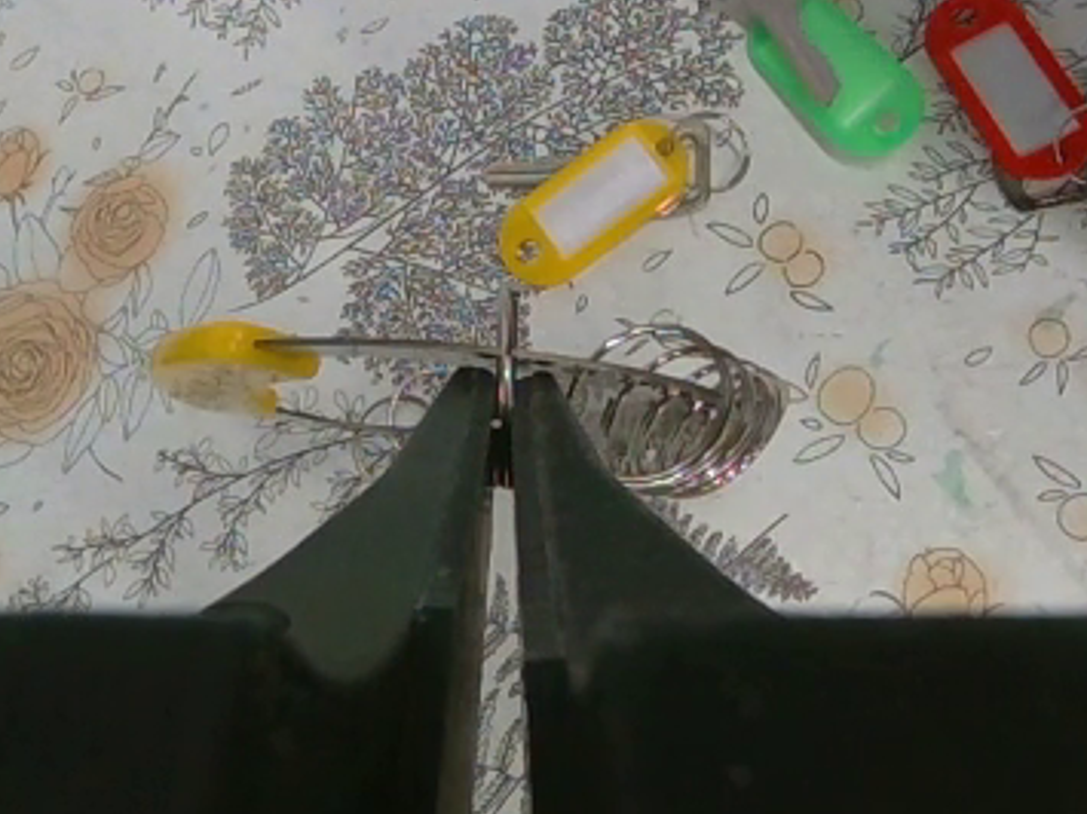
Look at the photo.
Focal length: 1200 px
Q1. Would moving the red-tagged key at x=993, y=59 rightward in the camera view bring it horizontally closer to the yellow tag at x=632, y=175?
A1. no

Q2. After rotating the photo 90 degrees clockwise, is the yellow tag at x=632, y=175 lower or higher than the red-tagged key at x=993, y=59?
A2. higher

